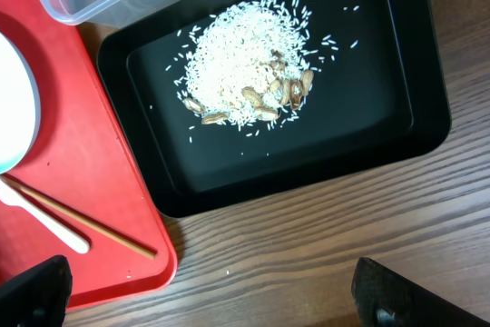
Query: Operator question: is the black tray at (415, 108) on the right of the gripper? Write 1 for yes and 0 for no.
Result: 1
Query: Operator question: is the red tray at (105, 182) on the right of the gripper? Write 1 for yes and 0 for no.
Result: 0
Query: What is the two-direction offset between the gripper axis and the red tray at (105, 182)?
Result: Shift 13 cm left and 9 cm down.
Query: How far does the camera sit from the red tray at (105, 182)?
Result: It's roughly 35 cm from the lens.
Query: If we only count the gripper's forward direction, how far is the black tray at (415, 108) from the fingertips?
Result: The black tray at (415, 108): 19 cm.
